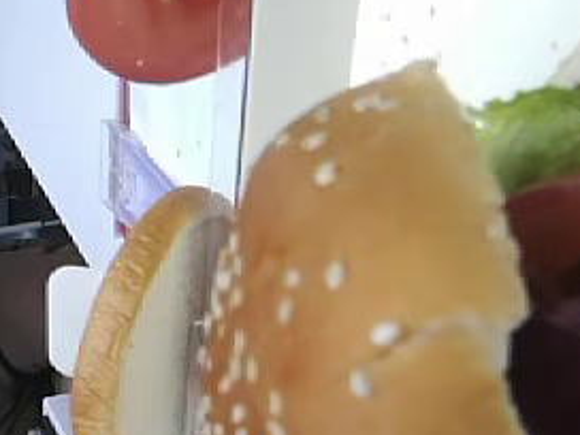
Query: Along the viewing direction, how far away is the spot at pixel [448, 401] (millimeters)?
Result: 93
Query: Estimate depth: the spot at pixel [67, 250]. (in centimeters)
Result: 168
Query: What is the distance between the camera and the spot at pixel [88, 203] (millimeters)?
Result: 509
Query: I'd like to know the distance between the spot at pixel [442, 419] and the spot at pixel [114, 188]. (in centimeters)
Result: 36
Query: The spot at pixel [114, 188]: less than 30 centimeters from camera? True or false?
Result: false
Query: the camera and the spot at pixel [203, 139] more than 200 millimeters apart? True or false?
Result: true
